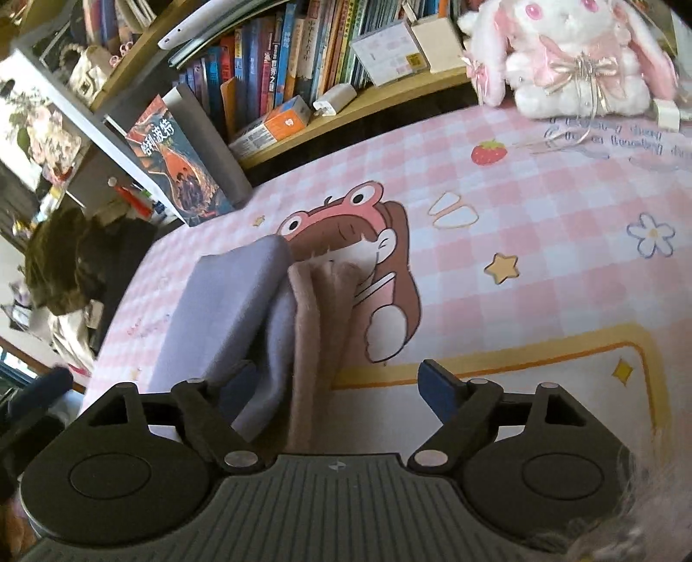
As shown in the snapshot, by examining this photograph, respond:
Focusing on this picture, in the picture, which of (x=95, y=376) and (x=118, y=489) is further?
(x=95, y=376)

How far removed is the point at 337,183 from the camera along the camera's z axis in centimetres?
37.5

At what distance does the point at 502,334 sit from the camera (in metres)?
0.179

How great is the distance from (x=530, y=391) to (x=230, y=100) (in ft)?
1.824

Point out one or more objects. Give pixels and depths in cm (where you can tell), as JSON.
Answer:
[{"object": "plush rabbit", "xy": [571, 56]}, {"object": "orange cover", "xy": [173, 164], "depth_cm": 46.4}, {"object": "lavender cloth", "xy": [225, 307]}, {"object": "beige-pink cloth", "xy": [316, 311], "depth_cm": 21.9}]

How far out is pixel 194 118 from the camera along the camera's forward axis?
0.419 meters

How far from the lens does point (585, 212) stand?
0.182m

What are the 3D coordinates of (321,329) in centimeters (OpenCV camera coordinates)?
(-0.9, 2.9, 23.2)

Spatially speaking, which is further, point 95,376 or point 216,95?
point 95,376

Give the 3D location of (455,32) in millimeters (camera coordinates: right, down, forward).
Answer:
(147, -312, 281)

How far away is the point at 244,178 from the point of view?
1.663 feet

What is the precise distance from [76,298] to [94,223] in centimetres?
20.4

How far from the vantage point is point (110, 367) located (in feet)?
1.593

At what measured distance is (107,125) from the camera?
44.9cm

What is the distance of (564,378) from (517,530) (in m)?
0.148

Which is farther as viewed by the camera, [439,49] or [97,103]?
[97,103]

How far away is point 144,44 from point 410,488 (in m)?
0.553

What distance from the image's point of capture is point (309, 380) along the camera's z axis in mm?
199
